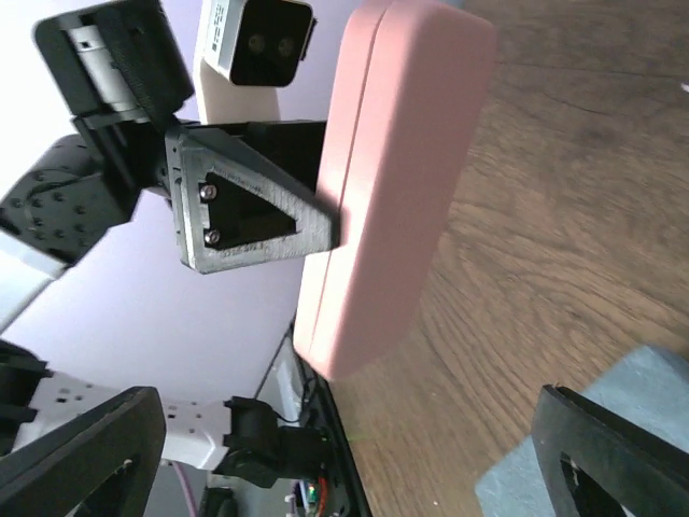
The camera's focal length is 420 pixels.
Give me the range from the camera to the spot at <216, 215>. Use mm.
Somewhere near 191 mm.
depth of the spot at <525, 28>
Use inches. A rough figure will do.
17 in or so.
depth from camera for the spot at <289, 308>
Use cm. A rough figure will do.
Roughly 81 cm.
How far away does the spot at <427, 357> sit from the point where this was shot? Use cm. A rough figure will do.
The camera is 43 cm from the spot at <427, 357>.
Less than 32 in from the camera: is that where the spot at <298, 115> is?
Yep
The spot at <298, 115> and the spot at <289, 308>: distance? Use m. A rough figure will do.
Best guess: 0.36 m.
